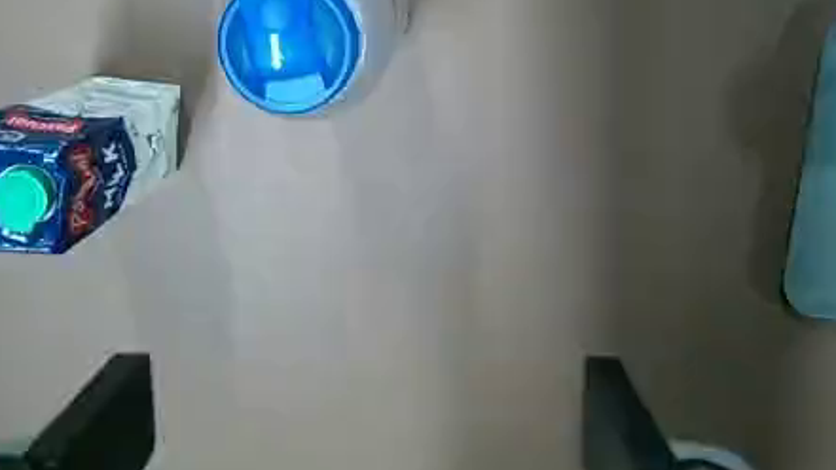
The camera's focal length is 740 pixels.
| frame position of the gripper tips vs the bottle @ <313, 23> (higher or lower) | lower |
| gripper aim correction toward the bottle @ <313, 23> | 3.7 centimetres to the left, 7.4 centimetres up |
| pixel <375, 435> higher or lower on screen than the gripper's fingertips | lower |
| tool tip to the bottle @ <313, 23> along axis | 17.5 centimetres |
